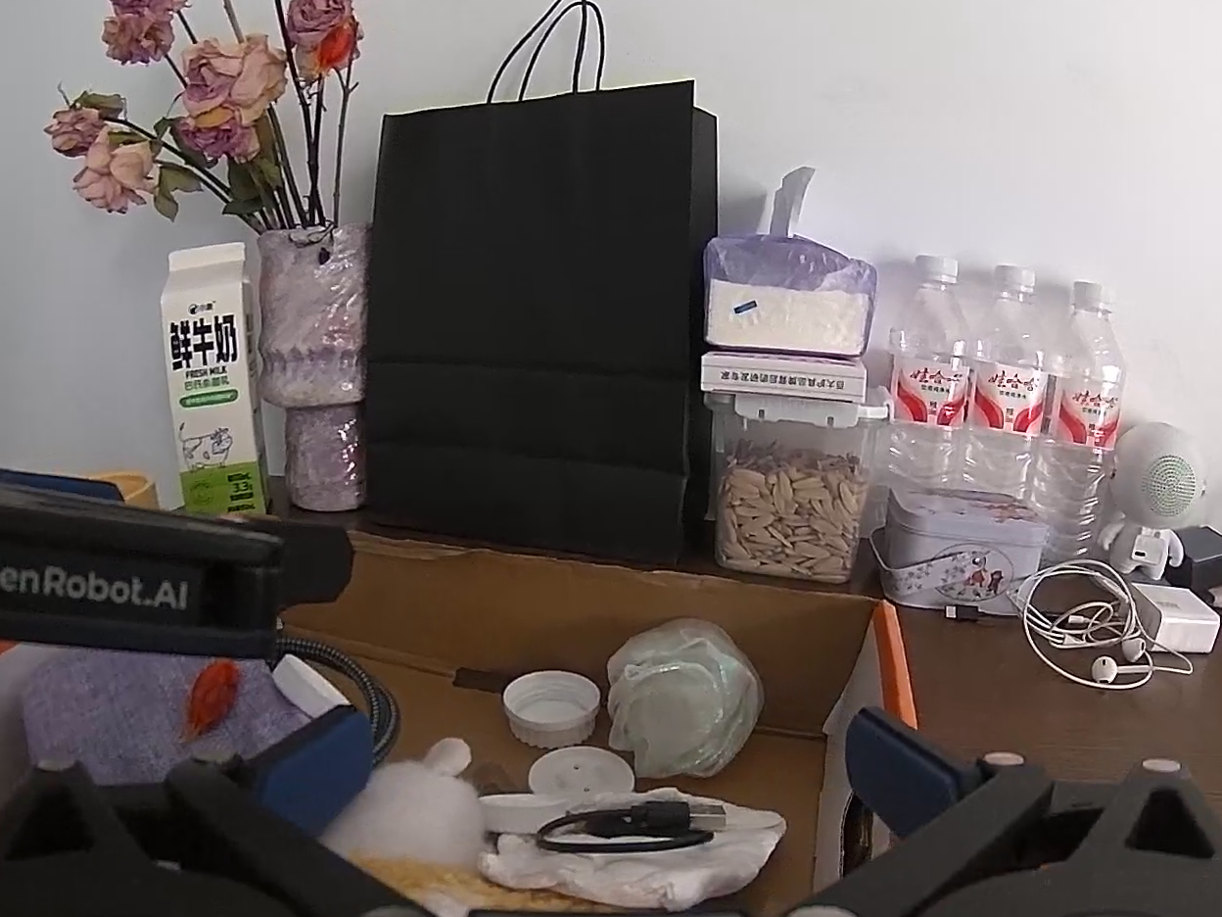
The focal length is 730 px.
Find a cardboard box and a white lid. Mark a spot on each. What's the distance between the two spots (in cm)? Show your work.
Cardboard box: pixel (444, 622), depth ~ 34.4 cm
White lid: pixel (569, 773), depth ~ 27.1 cm
Offset across the image ~ 8.2 cm
Depth offset = 34.4 - 27.1 = 7.3 cm
Distance = sqrt(offset across the image**2 + depth offset**2) = sqrt(8.2**2 + 7.3**2) = 11.0 cm
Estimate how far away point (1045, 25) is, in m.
0.39
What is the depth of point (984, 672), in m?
0.36
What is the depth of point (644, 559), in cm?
51.0
